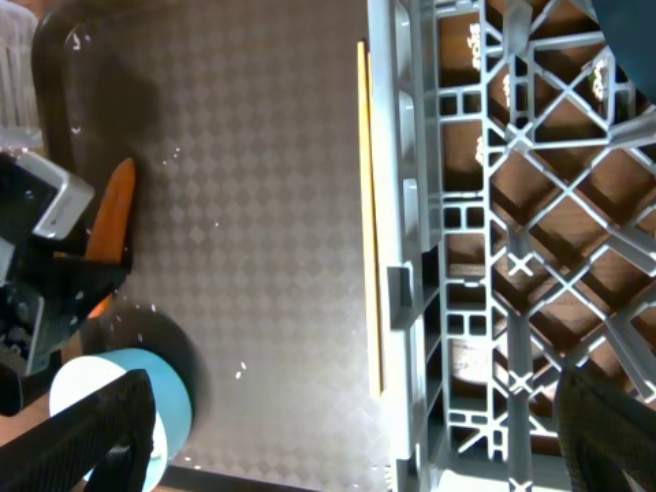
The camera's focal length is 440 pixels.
distance from camera to point column 317, row 381: 334 millimetres
estimated 3D distance, point column 651, row 256 to point column 260, row 280: 249 millimetres
point column 103, row 375 distance to camera: 359 millimetres
point column 412, row 405 depth (from camera): 211 millimetres
